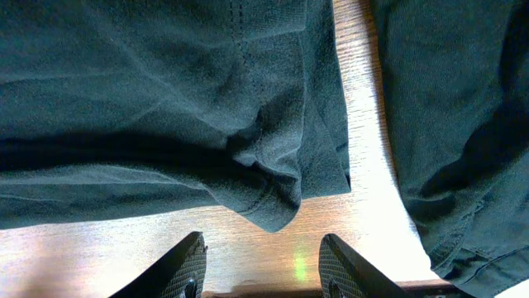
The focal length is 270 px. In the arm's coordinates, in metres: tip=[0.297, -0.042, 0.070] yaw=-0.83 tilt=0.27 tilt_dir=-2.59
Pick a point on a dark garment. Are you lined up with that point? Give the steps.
Dark garment: at (208, 119)
Going straight down, the gripper lands at: (268, 151)
Offset right in the picture ≈ -0.030 m
Offset up in the picture ≈ 0.013 m
Picture right, in the arm's axes = (cos(yaw), sin(yaw)) = (cos(-0.83), sin(-0.83)) = (0.675, -0.738)
Picture up, in the arm's axes = (-sin(yaw), cos(yaw)) = (0.738, 0.675)
Move = offset right × picture right + offset up × picture up = -0.030 × (0.675, -0.738) + 0.013 × (0.738, 0.675) = (-0.011, 0.031) m
Target = tip + move = (0.297, -0.042) + (-0.011, 0.031) = (0.286, -0.011) m
Length of the move = √((-0.011)² + 0.031²) = 0.033 m
Lined up (within 0.02 m)? 0.033 ≥ 0.02, so no
